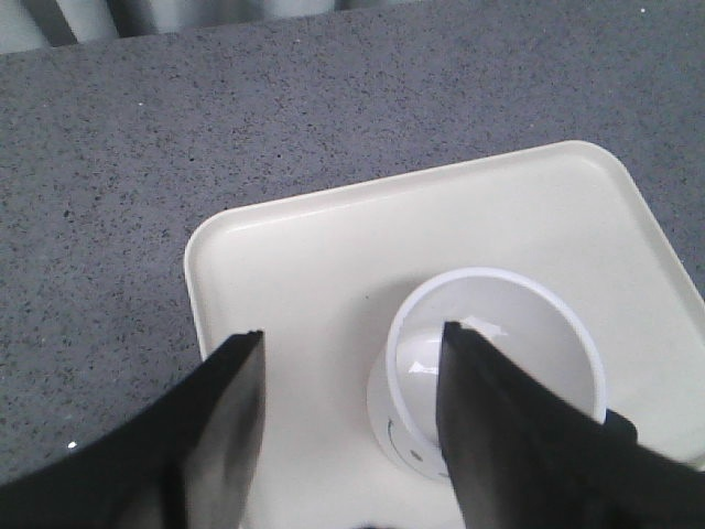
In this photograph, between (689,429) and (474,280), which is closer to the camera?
(474,280)

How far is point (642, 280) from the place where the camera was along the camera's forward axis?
1.169ft

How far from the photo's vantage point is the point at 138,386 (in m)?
0.288

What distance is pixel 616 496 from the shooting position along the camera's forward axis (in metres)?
0.062

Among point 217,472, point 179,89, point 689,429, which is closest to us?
point 217,472

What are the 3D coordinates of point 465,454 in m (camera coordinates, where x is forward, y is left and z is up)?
(0.102, -0.021, -0.040)

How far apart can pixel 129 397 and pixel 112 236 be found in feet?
0.314

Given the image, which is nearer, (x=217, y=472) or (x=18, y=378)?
(x=217, y=472)

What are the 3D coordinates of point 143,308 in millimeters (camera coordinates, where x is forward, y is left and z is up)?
(307, 118, -38)

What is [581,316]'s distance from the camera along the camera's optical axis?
0.339 metres

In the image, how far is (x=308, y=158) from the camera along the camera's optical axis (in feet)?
1.200

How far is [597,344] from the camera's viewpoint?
1.092 feet

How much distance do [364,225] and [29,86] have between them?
0.784 feet

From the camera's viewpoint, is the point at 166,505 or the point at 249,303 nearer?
the point at 166,505

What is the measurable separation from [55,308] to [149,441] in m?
0.264

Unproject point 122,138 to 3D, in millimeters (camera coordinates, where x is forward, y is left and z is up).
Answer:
(352, 149, 66)

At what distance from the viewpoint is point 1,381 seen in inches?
11.03

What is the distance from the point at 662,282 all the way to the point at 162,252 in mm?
319

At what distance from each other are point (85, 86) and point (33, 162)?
0.065m

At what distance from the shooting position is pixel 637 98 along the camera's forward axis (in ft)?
1.420

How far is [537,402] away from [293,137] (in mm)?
311

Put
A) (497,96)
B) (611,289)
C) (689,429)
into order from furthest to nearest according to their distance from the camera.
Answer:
(497,96)
(611,289)
(689,429)

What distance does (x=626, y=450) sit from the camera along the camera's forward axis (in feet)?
0.235
